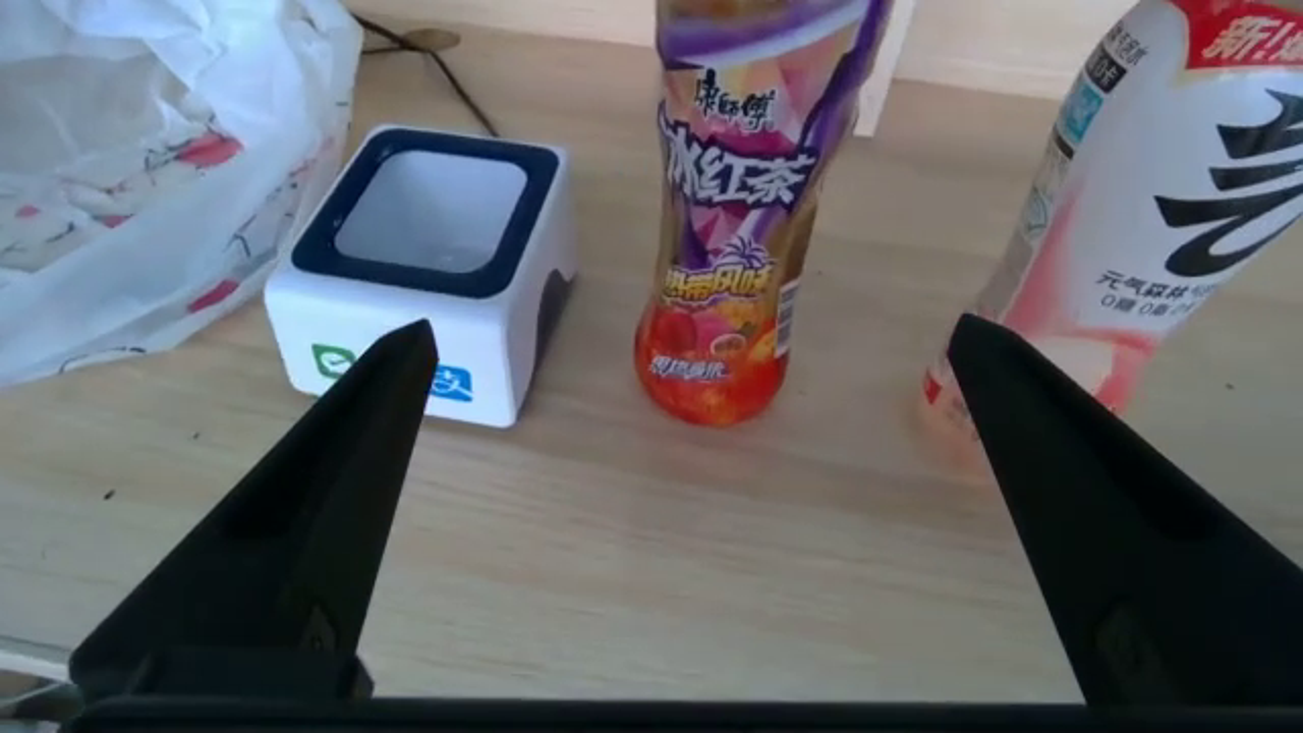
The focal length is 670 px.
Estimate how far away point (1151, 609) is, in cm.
7.6
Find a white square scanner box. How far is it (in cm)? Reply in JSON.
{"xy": [436, 241], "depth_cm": 26.6}
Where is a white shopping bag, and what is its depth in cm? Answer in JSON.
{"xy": [178, 98], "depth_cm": 42.1}
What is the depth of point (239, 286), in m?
0.312
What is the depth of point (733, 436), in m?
0.282
